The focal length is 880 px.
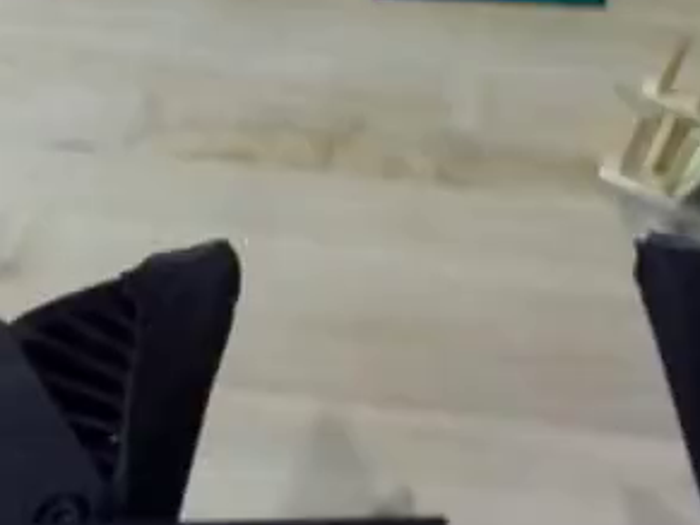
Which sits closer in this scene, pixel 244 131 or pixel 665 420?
pixel 665 420

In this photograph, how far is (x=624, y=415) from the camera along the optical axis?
17.48 inches

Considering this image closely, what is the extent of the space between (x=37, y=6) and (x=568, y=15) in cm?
35.2

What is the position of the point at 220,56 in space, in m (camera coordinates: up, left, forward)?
(0.132, 0.082, 0.563)

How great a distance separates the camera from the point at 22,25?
0.580 meters

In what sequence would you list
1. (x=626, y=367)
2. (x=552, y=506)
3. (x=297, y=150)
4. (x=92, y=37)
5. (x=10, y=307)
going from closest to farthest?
(x=552, y=506), (x=626, y=367), (x=10, y=307), (x=297, y=150), (x=92, y=37)

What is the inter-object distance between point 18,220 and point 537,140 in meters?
0.303

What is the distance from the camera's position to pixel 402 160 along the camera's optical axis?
0.522 m

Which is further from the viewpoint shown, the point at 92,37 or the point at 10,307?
the point at 92,37

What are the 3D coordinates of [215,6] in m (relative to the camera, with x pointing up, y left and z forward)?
(0.171, 0.089, 0.584)

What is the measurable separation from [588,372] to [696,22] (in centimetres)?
26.8

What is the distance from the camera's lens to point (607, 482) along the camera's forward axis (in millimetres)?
429

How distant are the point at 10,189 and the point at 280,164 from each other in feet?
0.501

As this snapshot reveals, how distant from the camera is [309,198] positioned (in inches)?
20.12

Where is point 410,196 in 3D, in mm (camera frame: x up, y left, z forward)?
(39, -35, 510)

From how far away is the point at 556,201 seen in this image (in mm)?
505

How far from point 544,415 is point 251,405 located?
0.148 meters

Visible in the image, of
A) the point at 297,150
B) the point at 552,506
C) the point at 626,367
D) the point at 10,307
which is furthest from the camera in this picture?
the point at 297,150

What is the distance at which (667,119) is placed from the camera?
0.523 metres

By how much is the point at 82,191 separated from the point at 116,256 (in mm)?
50

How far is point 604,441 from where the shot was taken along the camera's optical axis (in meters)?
0.439

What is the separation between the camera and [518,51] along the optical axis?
559mm

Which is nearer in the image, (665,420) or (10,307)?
(665,420)
